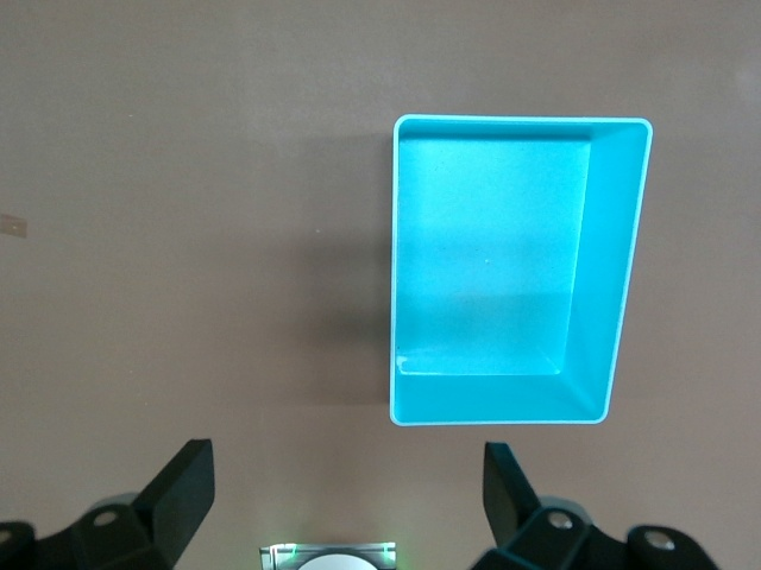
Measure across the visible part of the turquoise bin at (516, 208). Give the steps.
Real size: about 25.5 cm
Opposite edges: (393, 269), (629, 272)
Size in the image = sqrt((629 - 393)^2 + (272 - 269)^2) = 236 px
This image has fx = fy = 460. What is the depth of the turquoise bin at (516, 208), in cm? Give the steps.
Distance from the camera = focal length * real size / size in the image = 460 * 25.5 / 236 = 49.7 cm
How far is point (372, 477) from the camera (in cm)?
63.5
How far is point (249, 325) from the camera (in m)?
0.571
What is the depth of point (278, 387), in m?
0.594
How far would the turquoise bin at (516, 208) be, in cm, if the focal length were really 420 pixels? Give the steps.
Distance from the camera = focal length * real size / size in the image = 420 * 25.5 / 236 = 45.4 cm
